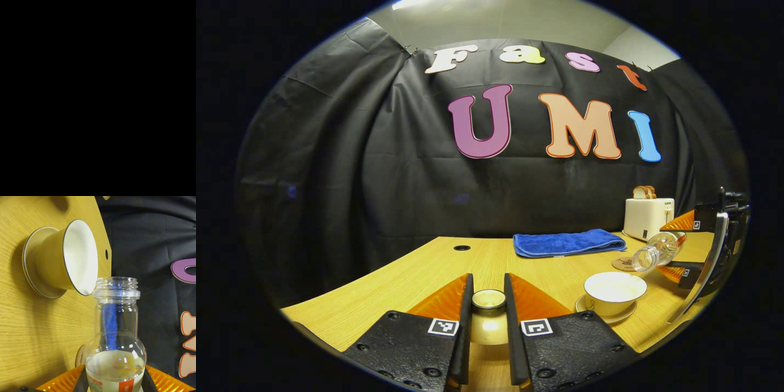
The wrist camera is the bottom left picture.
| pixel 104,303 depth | 9.9 cm |
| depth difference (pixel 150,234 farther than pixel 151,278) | 11.0 cm |
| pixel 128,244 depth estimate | 72.0 cm |
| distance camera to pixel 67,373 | 10.5 cm |
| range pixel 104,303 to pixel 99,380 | 7.7 cm |
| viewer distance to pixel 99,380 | 8.5 cm |
